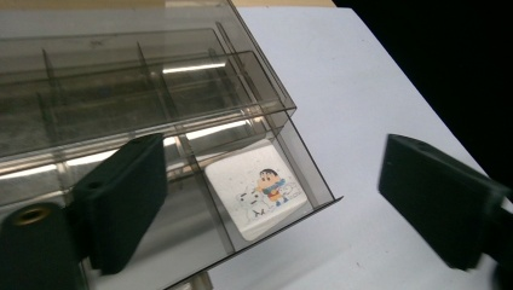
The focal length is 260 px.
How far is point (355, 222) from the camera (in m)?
0.281
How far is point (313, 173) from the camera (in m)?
0.187
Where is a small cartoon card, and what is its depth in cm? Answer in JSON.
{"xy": [252, 178], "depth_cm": 18.5}
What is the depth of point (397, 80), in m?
0.438
